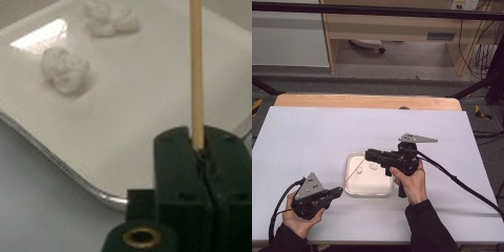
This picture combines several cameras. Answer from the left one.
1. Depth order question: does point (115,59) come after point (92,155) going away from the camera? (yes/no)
Yes
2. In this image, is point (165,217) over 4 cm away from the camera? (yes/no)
Yes
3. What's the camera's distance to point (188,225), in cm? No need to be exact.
8 cm, roughly.
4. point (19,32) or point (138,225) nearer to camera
Point (138,225) is closer to the camera.
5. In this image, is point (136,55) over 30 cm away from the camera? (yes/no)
No
